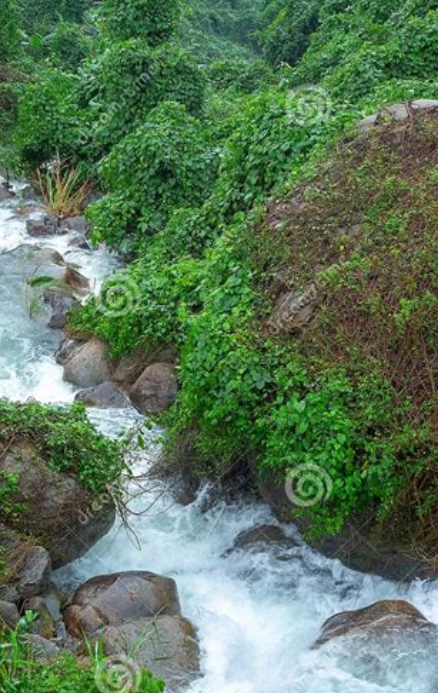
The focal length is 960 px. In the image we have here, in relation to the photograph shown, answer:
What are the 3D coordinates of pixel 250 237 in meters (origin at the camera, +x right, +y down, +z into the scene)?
(0.32, -1.11, 9.79)

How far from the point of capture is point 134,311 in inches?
430

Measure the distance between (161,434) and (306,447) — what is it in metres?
2.47

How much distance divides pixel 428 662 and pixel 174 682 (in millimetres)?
1782

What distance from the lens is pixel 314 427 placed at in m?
7.65

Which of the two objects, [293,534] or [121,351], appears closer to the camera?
[293,534]

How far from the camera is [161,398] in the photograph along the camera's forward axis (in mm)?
10290

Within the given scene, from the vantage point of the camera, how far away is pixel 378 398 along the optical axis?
7802mm

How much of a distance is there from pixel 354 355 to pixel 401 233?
1504 mm

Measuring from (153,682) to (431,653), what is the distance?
2.26m

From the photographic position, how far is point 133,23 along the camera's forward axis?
17.5 metres

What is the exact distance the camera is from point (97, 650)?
19.1ft

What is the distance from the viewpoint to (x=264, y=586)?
7.92m

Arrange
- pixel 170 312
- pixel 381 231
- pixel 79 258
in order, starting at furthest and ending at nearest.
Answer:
pixel 79 258 → pixel 170 312 → pixel 381 231

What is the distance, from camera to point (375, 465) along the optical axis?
743 centimetres

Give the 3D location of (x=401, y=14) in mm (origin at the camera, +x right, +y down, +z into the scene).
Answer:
(3393, -6174, 18054)

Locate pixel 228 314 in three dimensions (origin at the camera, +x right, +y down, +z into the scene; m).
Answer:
(0.09, -0.30, 9.01)

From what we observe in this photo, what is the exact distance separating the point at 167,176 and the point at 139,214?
0.71m

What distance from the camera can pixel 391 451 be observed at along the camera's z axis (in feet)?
24.5

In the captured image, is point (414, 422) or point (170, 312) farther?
point (170, 312)

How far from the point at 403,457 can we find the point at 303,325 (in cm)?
157

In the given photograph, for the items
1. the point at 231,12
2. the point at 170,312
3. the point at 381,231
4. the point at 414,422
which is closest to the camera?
the point at 414,422
